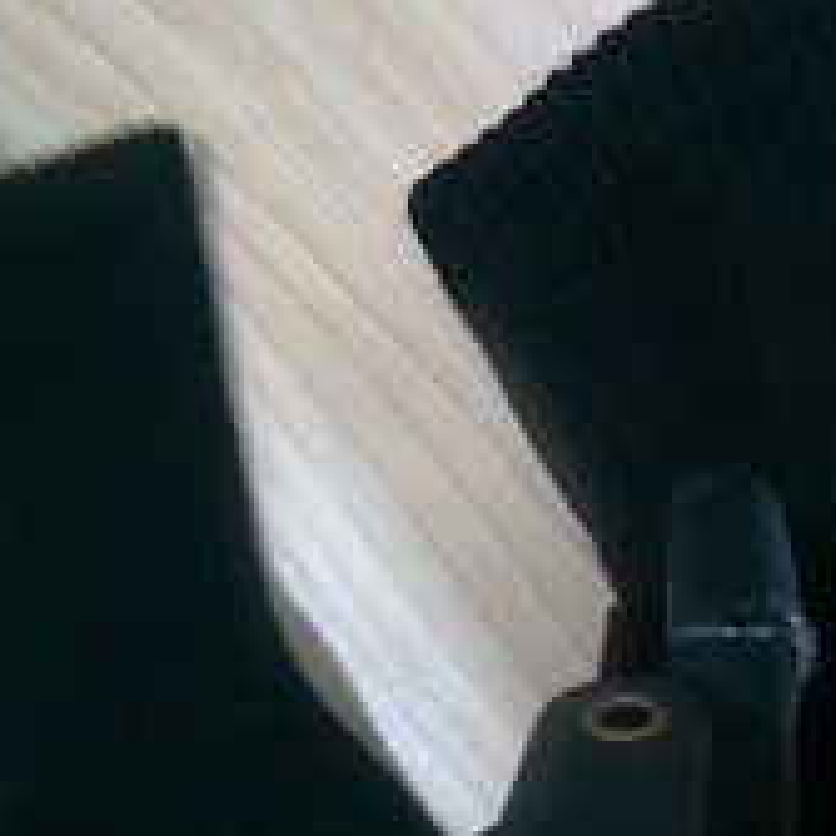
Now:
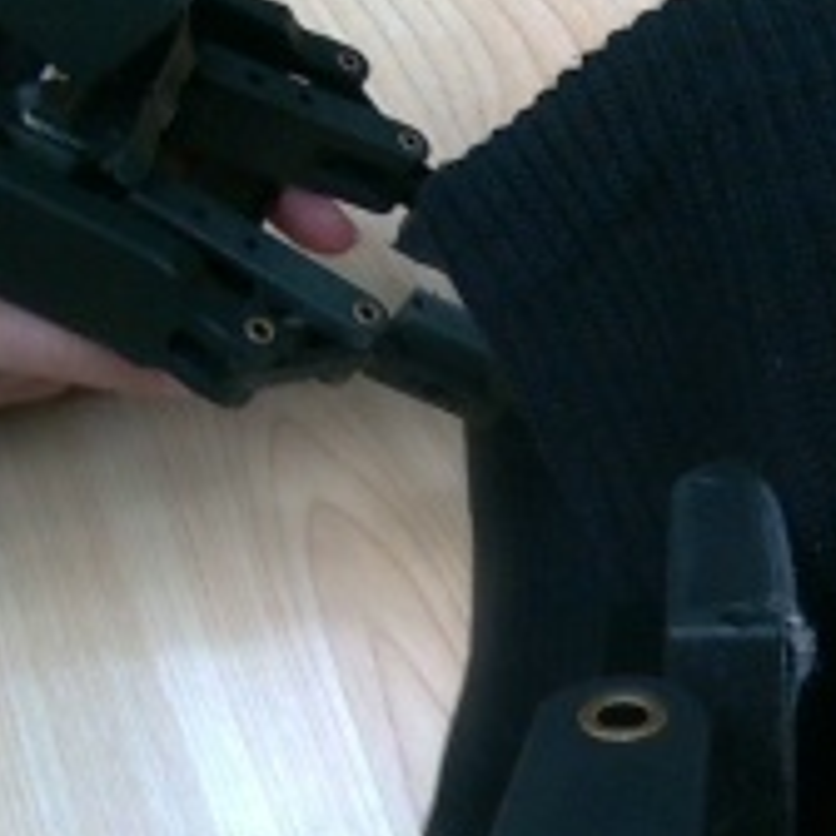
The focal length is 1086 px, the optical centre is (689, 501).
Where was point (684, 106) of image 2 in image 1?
moved
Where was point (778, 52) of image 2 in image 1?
moved
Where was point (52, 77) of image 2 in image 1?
out of view
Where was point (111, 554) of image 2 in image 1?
out of view
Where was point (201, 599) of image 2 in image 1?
out of view
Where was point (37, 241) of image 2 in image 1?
out of view
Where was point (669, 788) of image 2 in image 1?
on the gripper
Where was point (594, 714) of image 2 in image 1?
on the gripper
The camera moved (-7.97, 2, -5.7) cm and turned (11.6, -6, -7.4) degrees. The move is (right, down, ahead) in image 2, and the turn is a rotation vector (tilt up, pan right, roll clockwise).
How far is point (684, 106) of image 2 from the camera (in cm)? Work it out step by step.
In image 1: it moved, so can't triangulate
Depth ~ 9.6 cm
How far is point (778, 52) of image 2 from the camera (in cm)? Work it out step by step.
In image 1: it moved, so can't triangulate
Depth ~ 9.3 cm
